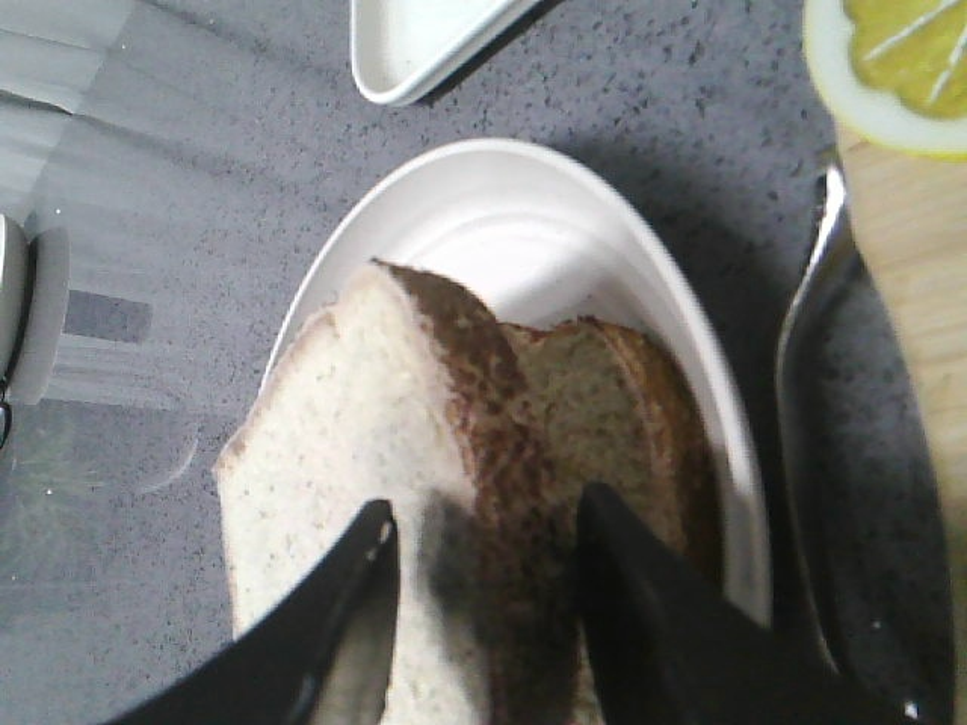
Q: What left-right and up-down translation of the end effector aligns it with the round white plate @ (508, 218), leaving depth alone? Measure in m.
A: right 0.004 m and up 0.034 m
